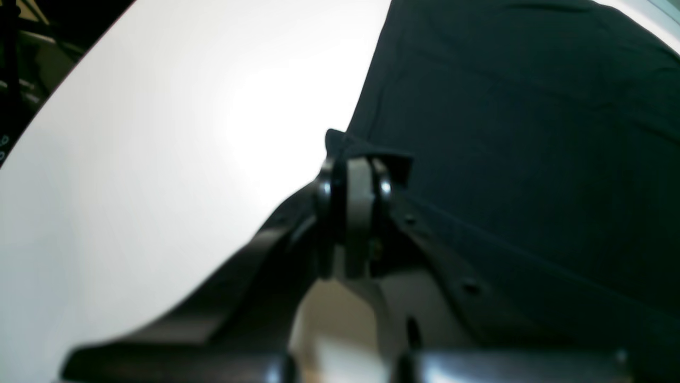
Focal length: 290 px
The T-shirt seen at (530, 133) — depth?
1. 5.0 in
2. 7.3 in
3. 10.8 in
3. 10.8 in
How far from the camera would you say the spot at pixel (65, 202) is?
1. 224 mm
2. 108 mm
1. 224 mm
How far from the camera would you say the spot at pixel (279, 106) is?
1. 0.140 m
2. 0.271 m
2. 0.271 m
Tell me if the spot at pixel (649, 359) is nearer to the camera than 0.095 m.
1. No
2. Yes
1. No
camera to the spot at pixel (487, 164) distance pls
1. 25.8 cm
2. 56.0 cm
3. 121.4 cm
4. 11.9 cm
1. 25.8 cm
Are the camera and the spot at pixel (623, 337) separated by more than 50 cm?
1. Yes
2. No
2. No
